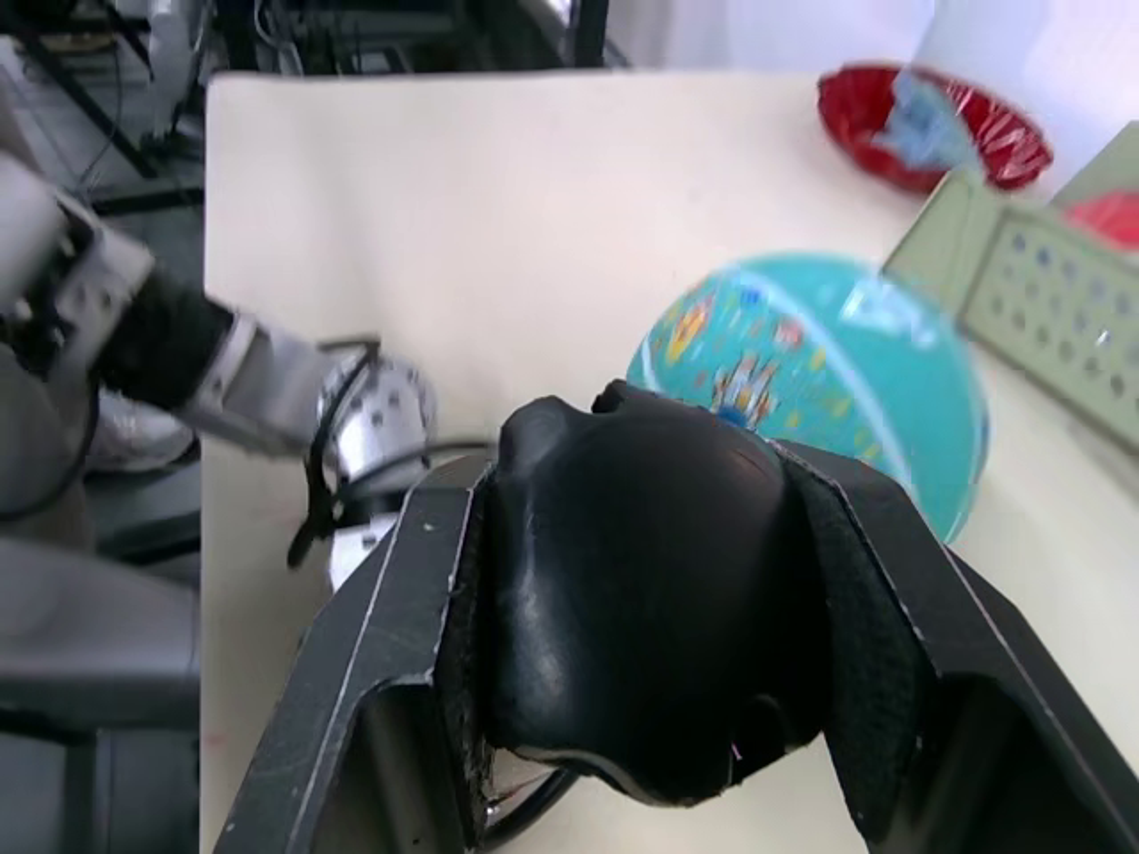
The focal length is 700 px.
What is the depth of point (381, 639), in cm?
6.0
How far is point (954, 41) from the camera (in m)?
0.835
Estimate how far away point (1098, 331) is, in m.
0.427
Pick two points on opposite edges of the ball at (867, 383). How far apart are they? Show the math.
Real span ≈ 14.5 cm
Edges: (687, 293), (986, 443)
Span in the image = sqrt((986 - 687)^2 + (443 - 293)^2) = 335 px
